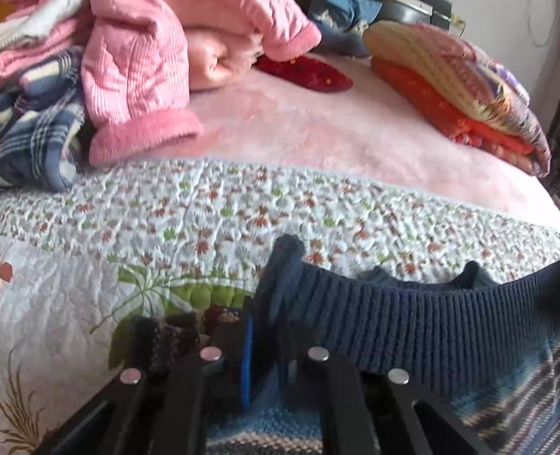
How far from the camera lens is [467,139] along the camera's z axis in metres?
0.51

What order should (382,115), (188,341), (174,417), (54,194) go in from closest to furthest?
1. (174,417)
2. (188,341)
3. (54,194)
4. (382,115)

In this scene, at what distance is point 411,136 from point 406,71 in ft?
1.08

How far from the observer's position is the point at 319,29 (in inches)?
31.83

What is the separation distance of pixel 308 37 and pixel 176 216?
0.39 meters

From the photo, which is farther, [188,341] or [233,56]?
[233,56]

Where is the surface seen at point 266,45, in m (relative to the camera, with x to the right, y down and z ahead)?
(-0.018, -0.331, 0.389)

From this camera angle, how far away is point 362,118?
472mm

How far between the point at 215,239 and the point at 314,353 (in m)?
0.17

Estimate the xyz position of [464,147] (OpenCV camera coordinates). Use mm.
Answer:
(457, -202, 499)

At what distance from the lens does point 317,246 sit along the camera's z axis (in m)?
0.23

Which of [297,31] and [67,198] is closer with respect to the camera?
[67,198]

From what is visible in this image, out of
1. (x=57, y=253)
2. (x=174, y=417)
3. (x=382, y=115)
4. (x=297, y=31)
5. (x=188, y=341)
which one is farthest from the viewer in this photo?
(x=382, y=115)

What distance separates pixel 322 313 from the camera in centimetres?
12.5

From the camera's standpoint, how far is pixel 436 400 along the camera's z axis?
0.05 m

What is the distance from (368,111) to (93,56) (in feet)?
1.73

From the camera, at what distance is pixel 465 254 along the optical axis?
0.861 ft

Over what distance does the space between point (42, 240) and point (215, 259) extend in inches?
7.99

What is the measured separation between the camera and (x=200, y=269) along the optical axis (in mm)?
205

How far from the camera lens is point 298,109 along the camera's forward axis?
0.45 metres

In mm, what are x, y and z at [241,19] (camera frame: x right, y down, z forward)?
(-59, -359, 337)

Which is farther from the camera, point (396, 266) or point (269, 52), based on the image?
point (269, 52)

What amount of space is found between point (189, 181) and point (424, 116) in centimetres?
60.8
